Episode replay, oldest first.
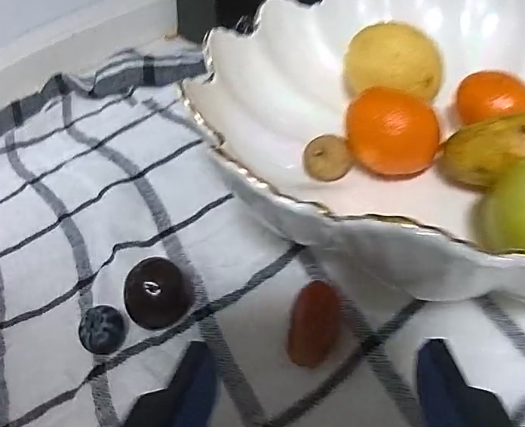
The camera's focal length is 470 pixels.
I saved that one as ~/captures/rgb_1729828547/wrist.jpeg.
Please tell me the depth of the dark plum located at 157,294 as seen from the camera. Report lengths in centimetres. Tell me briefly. Maybe 18.2 cm.
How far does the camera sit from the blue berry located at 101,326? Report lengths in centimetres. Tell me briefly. It's roughly 18.0 cm from the lens.
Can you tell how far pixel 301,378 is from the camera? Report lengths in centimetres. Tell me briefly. That's 16.2 cm.
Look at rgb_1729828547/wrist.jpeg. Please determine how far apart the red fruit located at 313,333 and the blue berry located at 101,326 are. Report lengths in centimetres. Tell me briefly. Roughly 8.7 cm.
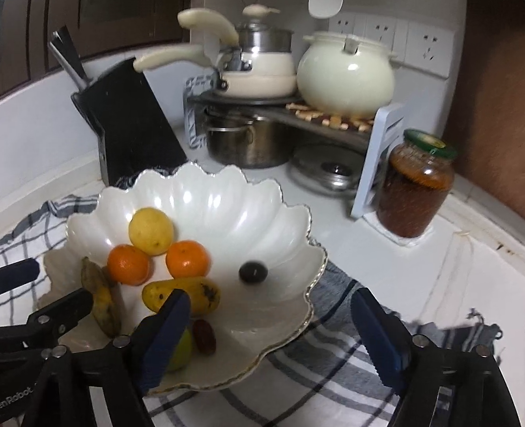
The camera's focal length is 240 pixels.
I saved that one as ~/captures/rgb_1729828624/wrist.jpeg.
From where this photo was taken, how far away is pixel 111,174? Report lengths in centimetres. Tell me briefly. The camera is 37.2 cm from pixel 111,174.
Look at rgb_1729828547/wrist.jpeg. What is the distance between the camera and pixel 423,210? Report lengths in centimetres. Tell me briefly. Approximately 20.6 cm.
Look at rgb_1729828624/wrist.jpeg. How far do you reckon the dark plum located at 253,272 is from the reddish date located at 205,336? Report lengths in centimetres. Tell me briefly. Roughly 8.9 cm.
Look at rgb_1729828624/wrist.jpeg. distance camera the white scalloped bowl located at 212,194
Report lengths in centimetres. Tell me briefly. Close to 31.9 cm.
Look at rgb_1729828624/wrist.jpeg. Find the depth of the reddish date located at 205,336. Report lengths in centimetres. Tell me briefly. 18.3 cm, roughly.
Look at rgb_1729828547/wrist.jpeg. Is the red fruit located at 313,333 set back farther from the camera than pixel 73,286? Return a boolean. false
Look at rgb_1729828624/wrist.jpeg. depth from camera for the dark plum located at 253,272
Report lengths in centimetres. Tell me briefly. I'd say 25.1 cm.
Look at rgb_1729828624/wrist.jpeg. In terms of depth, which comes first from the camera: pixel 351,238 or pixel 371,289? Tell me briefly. It looks like pixel 371,289 is nearer.
